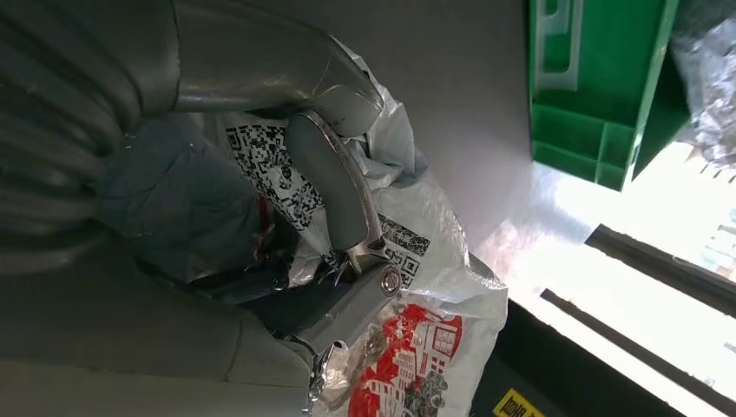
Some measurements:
Question: What distance is pixel (697, 110) from the camera at (cm)?
Answer: About 41.0 cm

Question: What distance is pixel (607, 374) from the camera at (cm)?
Answer: About 24.5 cm

Question: What distance is pixel (620, 84) from the camera at (cm)?
Answer: About 32.5 cm

Question: What distance is pixel (538, 391) from the camera at (cm)?
Answer: About 25.1 cm

